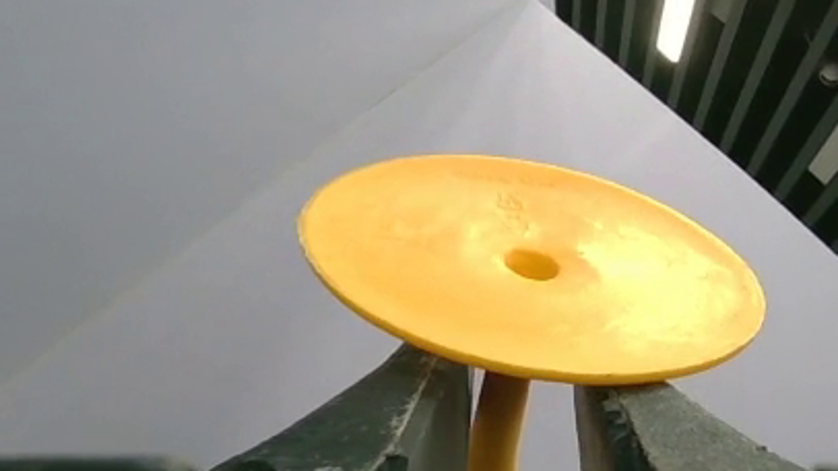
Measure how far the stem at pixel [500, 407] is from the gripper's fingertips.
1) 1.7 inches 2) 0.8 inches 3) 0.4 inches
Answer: 2
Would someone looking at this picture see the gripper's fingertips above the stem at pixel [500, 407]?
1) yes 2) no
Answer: 1
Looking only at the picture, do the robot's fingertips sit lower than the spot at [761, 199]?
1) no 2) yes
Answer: 2
